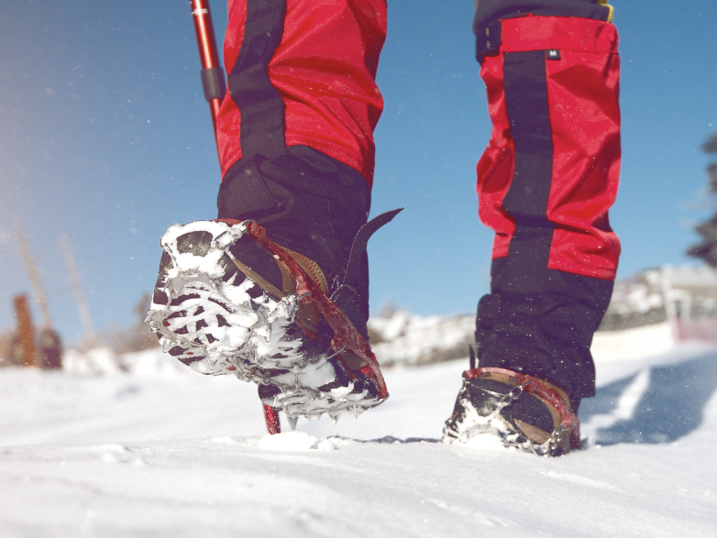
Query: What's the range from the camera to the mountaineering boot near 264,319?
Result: 55.2 centimetres
